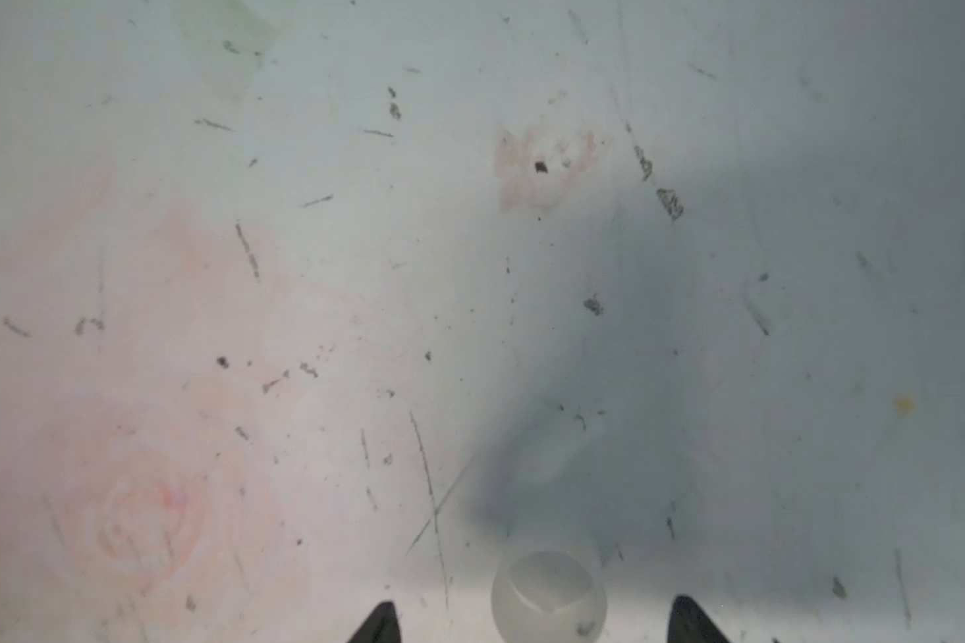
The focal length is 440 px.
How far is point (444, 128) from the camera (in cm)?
12.5
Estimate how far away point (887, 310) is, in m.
0.113
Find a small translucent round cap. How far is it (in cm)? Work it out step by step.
Pixel: (548, 616)
Opposite edges: (491, 600), (604, 588)
Apparent size = √((604 - 491)² + (600 - 588)²) = 114 px
Physical size ≈ 3.0 cm
Depth = focal length × physical size / apparent size = 440 × 3.0 / 114 = 11.6 cm
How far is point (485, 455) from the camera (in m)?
0.122
